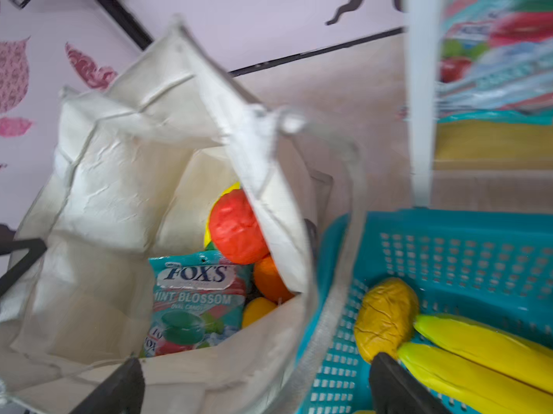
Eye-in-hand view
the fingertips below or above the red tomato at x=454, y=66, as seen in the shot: Below.
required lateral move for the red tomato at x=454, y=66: Right.
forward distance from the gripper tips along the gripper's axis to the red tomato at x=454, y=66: 5 in.
